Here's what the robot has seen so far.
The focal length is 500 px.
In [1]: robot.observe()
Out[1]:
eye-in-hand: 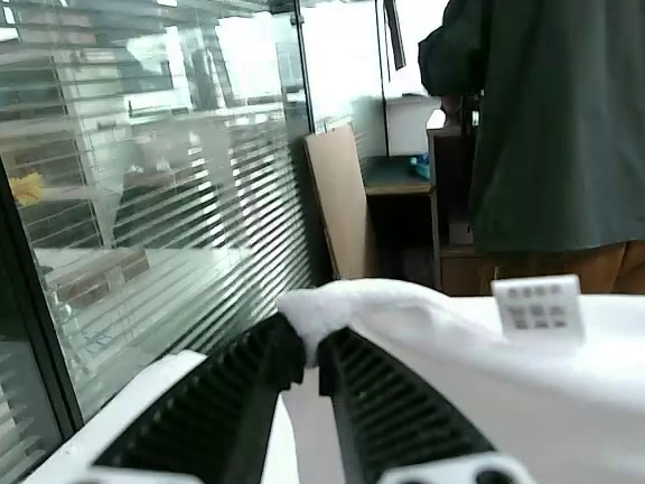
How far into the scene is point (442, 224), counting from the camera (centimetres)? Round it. approx. 199 centimetres
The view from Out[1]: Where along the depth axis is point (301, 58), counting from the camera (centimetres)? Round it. approx. 171 centimetres
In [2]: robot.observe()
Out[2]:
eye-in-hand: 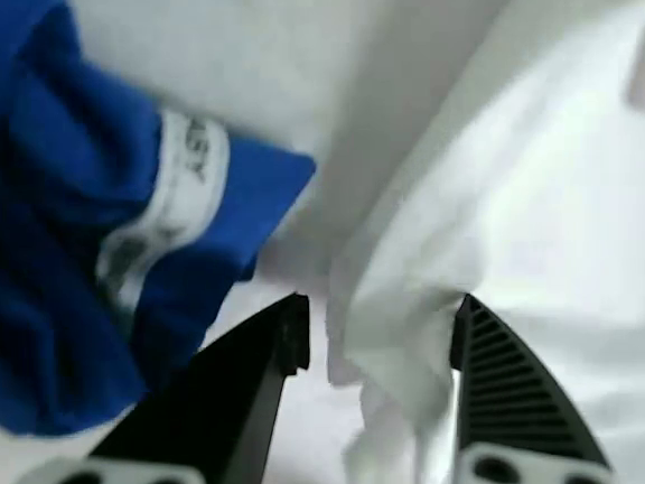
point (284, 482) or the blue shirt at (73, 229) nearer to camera the blue shirt at (73, 229)
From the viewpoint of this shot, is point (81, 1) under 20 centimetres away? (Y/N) Y
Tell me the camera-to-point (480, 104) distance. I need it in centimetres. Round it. approx. 9 centimetres
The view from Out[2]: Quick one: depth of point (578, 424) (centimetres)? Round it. approx. 9 centimetres
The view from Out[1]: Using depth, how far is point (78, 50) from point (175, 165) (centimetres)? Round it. approx. 29 centimetres
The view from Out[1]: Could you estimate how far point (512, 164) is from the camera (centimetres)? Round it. approx. 96 centimetres
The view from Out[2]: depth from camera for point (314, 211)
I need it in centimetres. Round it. approx. 11 centimetres
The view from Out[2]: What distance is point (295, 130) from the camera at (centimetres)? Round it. approx. 10 centimetres
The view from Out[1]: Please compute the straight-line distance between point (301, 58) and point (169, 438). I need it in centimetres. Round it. approx. 175 centimetres
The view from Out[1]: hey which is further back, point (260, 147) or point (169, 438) point (260, 147)
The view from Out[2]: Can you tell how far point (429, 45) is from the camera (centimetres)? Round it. approx. 9 centimetres
